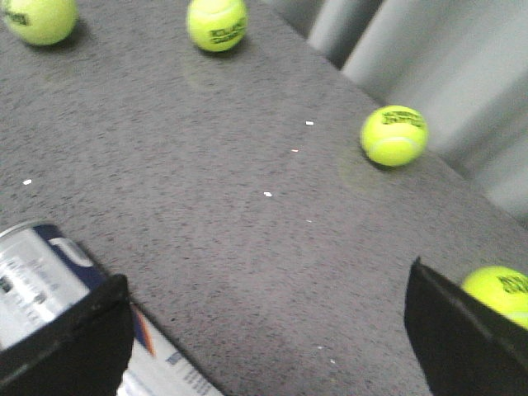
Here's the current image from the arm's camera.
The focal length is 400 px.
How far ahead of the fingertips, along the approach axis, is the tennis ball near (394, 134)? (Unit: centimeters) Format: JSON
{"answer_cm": 31.2}
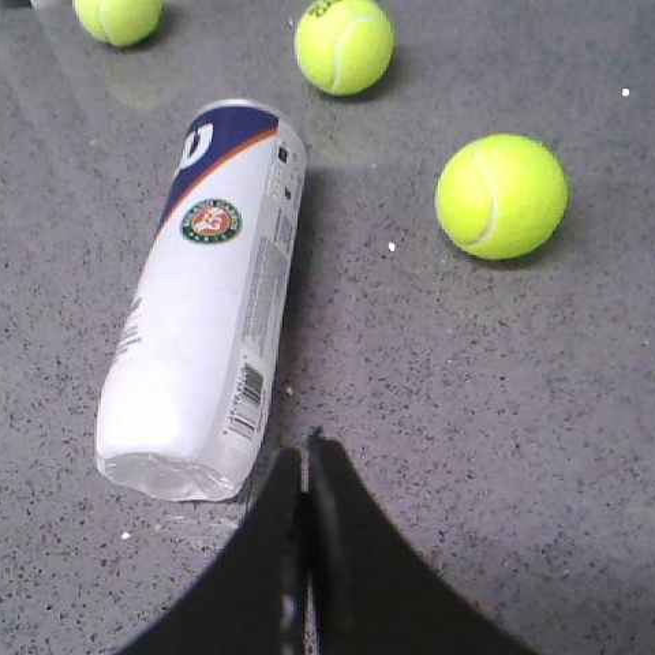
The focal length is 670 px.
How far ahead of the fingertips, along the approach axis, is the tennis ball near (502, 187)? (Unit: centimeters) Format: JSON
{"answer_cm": 22.9}
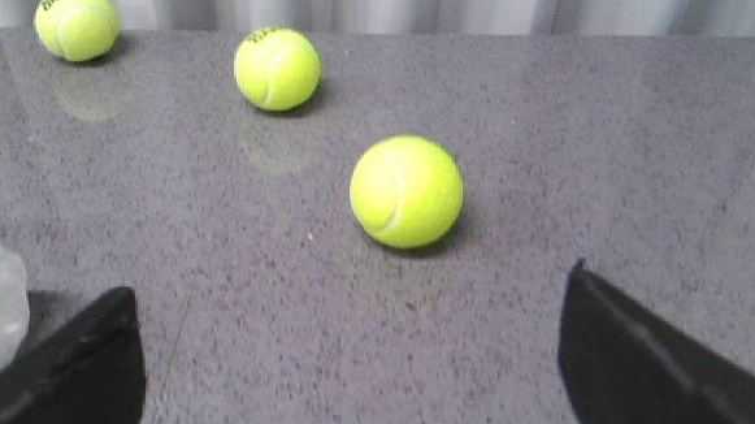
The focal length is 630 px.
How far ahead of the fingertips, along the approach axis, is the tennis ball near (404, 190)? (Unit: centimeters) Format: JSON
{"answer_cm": 22.7}
